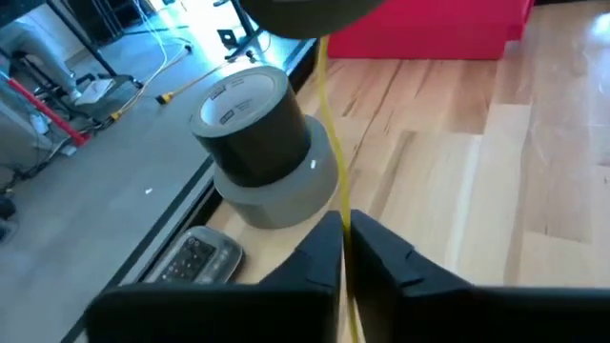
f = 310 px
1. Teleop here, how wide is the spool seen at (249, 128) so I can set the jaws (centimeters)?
9.5 centimeters
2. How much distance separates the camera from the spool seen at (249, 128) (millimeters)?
264 millimeters
